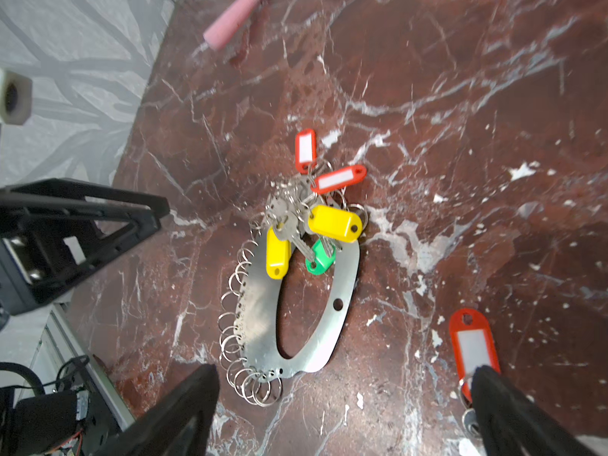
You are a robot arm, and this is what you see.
<question>What gripper opening do I need for the yellow key located at column 336, row 224 in inches? Leave out the unit.</question>
<answer>0.9</answer>
<question>Please compute the straight-line distance between the red-headed key located at column 349, row 174 and the yellow key located at column 336, row 224. (Unit: inches) Leave out the unit.</question>
<answer>1.6</answer>
